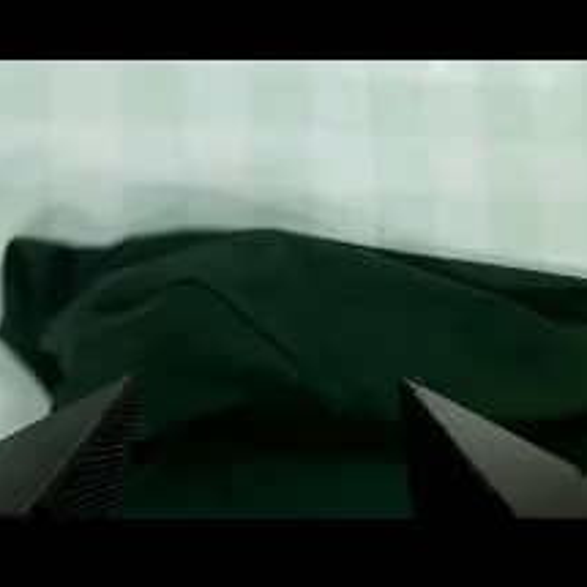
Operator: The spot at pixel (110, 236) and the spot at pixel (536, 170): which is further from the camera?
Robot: The spot at pixel (536, 170).
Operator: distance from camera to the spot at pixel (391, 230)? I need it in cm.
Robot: 41.0 centimeters.
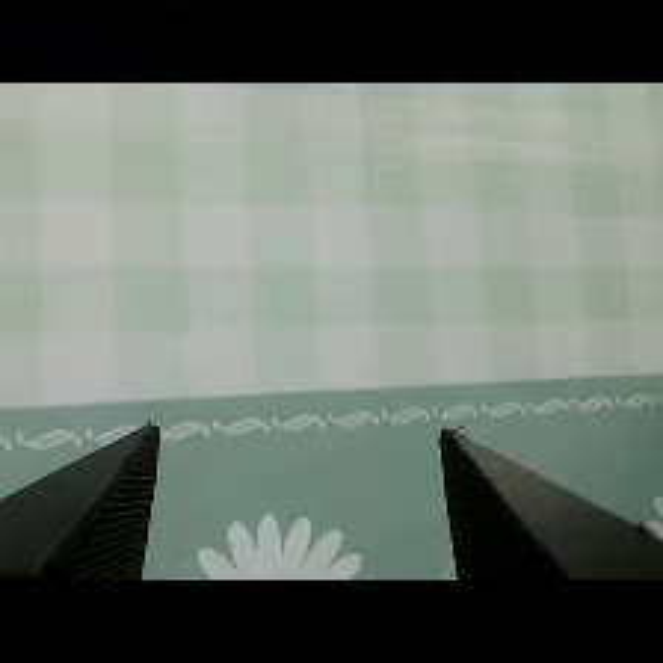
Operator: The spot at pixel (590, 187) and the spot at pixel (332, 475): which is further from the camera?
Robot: The spot at pixel (590, 187).
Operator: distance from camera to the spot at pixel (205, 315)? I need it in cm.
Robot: 40.9 centimeters.
